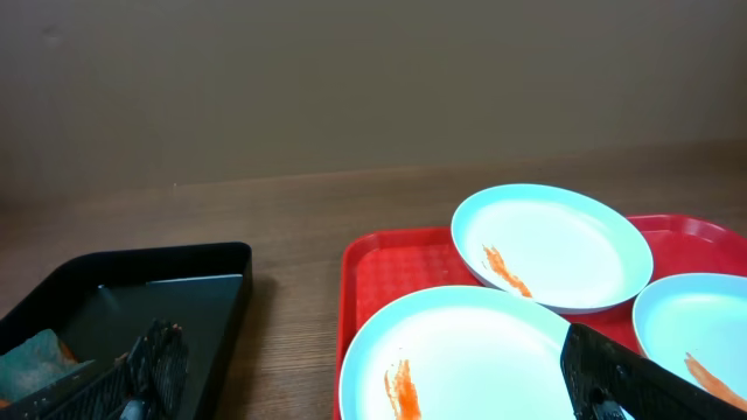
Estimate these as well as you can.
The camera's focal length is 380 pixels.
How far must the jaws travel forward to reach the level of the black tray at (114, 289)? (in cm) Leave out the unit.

23.7

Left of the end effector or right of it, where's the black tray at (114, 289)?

left

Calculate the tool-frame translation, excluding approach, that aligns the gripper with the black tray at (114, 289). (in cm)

26.4 to the left; 16.8 down

